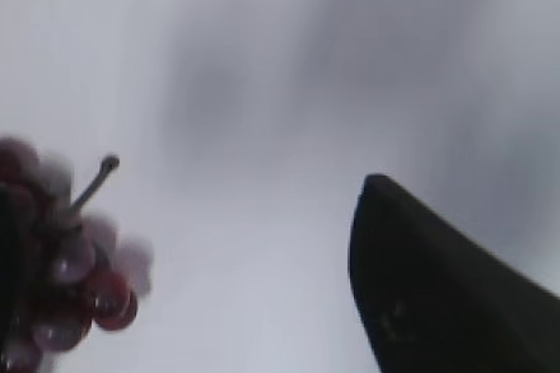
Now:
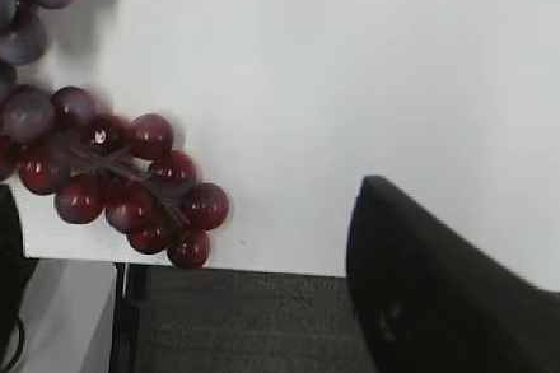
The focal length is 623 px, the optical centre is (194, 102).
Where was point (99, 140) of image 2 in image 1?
out of view
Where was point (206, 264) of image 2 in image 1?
out of view
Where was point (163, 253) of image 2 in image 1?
out of view
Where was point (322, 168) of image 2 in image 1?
out of view
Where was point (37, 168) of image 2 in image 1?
out of view
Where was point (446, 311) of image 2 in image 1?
on the gripper
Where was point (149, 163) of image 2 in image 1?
out of view
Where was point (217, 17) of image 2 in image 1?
out of view
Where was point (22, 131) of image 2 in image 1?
out of view
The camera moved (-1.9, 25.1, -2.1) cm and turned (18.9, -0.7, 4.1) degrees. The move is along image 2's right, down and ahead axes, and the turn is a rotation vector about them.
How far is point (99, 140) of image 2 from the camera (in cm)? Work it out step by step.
Same point in image 1: out of view, so can't triangulate
Depth: about 23.4 cm
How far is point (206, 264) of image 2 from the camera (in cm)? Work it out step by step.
Same point in image 1: out of view, so can't triangulate
Depth: about 25.9 cm
